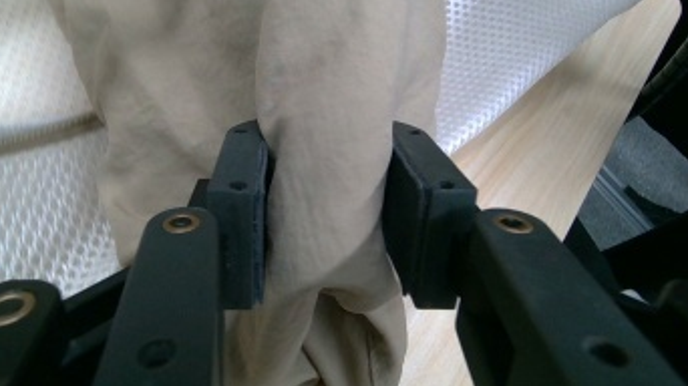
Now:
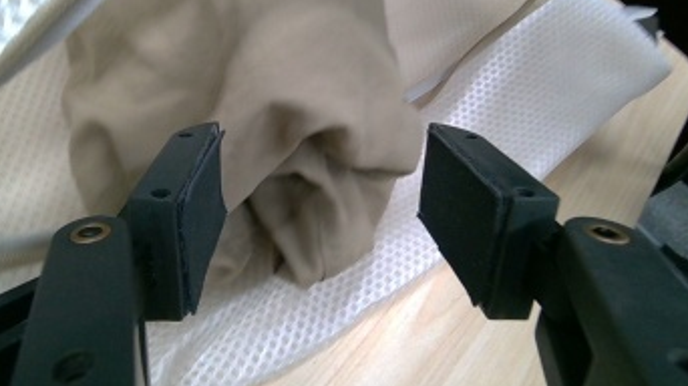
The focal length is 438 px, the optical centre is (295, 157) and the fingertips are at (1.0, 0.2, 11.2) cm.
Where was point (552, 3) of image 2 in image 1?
out of view
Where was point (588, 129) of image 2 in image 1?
[568, 46]
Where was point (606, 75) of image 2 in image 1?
out of view
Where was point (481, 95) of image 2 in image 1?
[459, 9]
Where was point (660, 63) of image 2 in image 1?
out of view
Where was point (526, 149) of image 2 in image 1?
[503, 65]
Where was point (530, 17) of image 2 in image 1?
out of view
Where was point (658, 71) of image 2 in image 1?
out of view
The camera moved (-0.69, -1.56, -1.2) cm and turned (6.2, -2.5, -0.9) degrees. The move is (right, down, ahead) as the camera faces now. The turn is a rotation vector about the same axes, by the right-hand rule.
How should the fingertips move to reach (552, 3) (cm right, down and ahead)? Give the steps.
In image 1: out of view, so can't triangulate
Depth by eye ≈ 23.1 cm
Right of the camera ≈ 13.7 cm
Down from the camera ≈ -8.2 cm
From the fingertips = (right, down, depth) − fingertips = (13.7, -8.2, 23.1) − (1.0, 0.2, 11.2) = (12.7, -8.4, 11.9) cm
Between the fingers? no
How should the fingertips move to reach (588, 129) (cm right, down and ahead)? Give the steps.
In image 1: (568, 46)
Lens distortion: small
Without the rotation = (568, 46) rotated by (-6.2, 2.5, 0.9) degrees = (591, 97)
Disparity in y = 97 − 129 = -32 px
Pixels from centre = 97 − 157 = -60 px
Depth = (focal length × move down − pixels from centre × move ahead) ÷ disparity = (438 × (-1.56) − (-60) × (-1.2)) ÷ (-32) = (-683.28 − 72) ÷ (-32) = -755.28 ÷ (-32) = 23.6 cm
Right of the camera = (x − centre x) × depth ÷ focal length = (588 − 295) × 23.6 ÷ 438 = 15.8 cm
Down from the camera = (y − centre y) × depth ÷ focal length = (129 − 157) × 23.6 ÷ 438 = -1.5 cm
From the fingertips = (right, down, depth) − fingertips = (15.8, -1.5, 23.6) − (1.0, 0.2, 11.2) = (14.8, -1.7, 12.4) cm
Between the fingers? no
